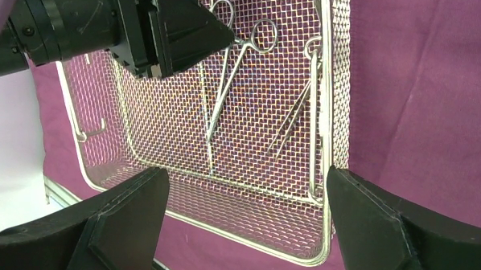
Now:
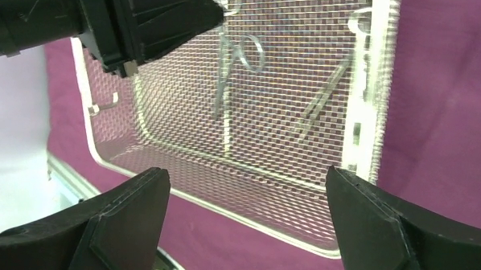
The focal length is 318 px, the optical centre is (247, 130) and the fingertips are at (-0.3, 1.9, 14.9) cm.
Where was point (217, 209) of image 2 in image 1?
[203, 225]
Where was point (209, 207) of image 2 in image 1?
[196, 224]
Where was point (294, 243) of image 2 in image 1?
[275, 254]
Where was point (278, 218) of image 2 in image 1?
[260, 230]
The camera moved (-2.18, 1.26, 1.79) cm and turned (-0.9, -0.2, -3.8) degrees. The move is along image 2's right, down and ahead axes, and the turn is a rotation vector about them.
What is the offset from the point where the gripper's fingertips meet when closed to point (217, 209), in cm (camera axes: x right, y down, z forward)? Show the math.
Same point in image 1: (203, 225)
Lens distortion: small
Corrected for the turn = (203, 225) rotated by (0.9, 0.2, 3.8) degrees = (198, 216)
Shift in x = 198 - 217 = -19 px
Pixels from centre = 198 - 247 = -49 px
Depth = (focal length * move right - pixels from centre * move ahead) / shift = (318 * (-2.18) - (-49) * 1.79) / (-19) = (-693.24 - (-87.71)) / (-19) = -605.53 / (-19) = 31.9 cm
Right of the camera = (x - centre x) * depth / focal length = (217 - 247) * 31.9 / 318 = -3.0 cm
Down from the camera = (y - centre y) * depth / focal length = (209 - 130) * 31.9 / 318 = 7.9 cm
Offset = (right, down, depth) - fingertips = (-3.0, 7.9, 31.9) - (-0.3, 1.9, 14.9) = (-2.7, 6.0, 17.0) cm
If I closed now, would that point be between the fingertips? no
